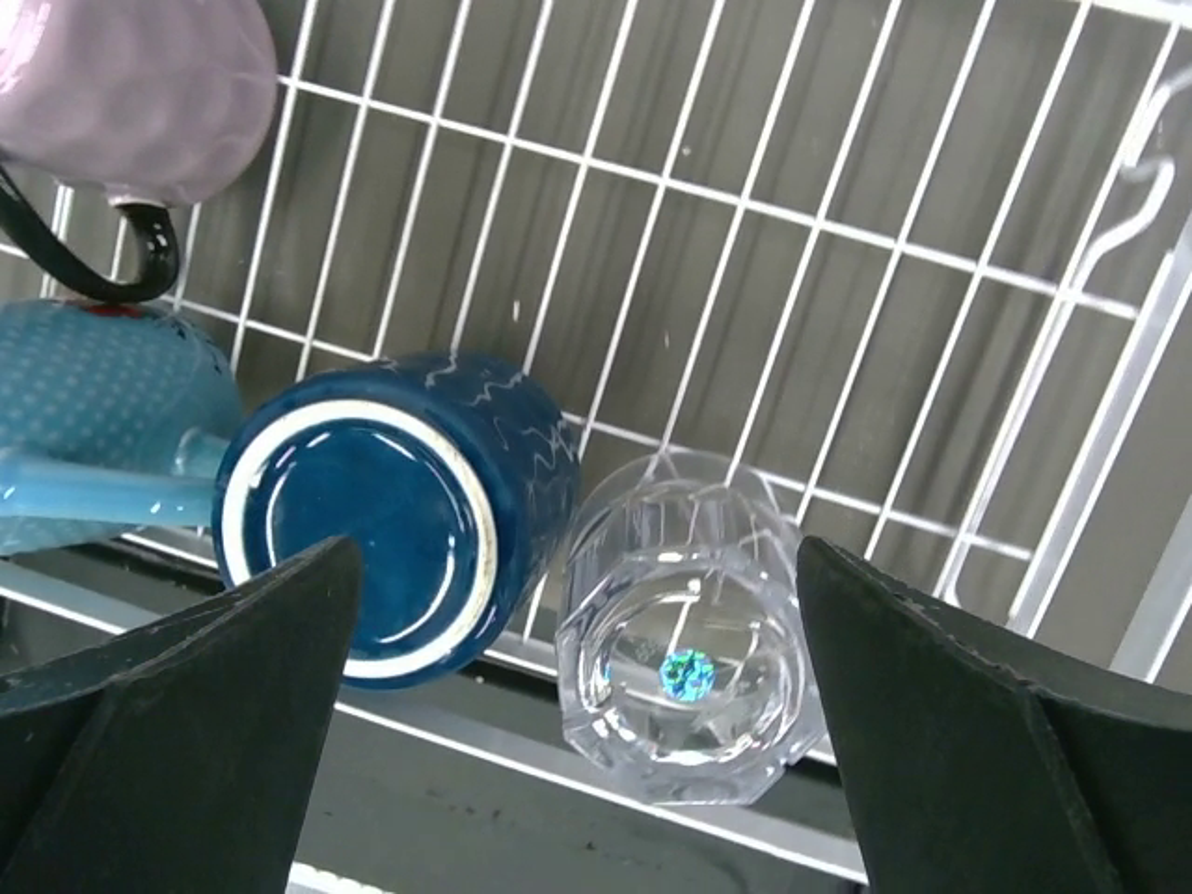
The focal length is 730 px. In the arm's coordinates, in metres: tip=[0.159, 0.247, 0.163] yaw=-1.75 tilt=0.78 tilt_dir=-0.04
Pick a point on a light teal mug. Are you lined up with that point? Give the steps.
Light teal mug: pixel (121, 414)
Where the gripper would land if lowered straight down: (631, 464)
Offset right in the picture ≈ -0.146 m
Offset up in the picture ≈ 0.022 m
Picture right, in the arm's axes = (cos(yaw), sin(yaw)) = (cos(-1.75), sin(-1.75)) = (-0.178, -0.984)
Picture up, in the arm's axes = (-sin(yaw), cos(yaw)) = (0.984, -0.178)
Move = offset right × picture right + offset up × picture up = -0.146 × (-0.178, -0.984) + 0.022 × (0.984, -0.178) = (0.048, 0.140) m
Target = tip + move = (0.159, 0.247) + (0.048, 0.140) = (0.207, 0.387) m
Distance to move = √(0.048² + 0.140²) = 0.148 m
Lined up (within 0.02 m)? 0.148 ≥ 0.02, so no
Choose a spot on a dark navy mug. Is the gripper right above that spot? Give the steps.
Dark navy mug: pixel (433, 457)
Where the gripper would land if lowered straight down: (631, 464)
Offset right in the picture ≈ -0.037 m
Offset up in the picture ≈ 0.016 m
Picture right, in the arm's axes = (cos(yaw), sin(yaw)) = (cos(-1.75), sin(-1.75)) = (-0.178, -0.984)
Picture up, in the arm's axes = (-sin(yaw), cos(yaw)) = (0.984, -0.178)
Move = offset right × picture right + offset up × picture up = -0.037 × (-0.178, -0.984) + 0.016 × (0.984, -0.178) = (0.022, 0.034) m
Target = tip + move = (0.159, 0.247) + (0.022, 0.034) = (0.181, 0.281) m
Distance to move = √(0.022² + 0.034²) = 0.040 m
Lined up (within 0.02 m)? 0.040 ≥ 0.02, so no
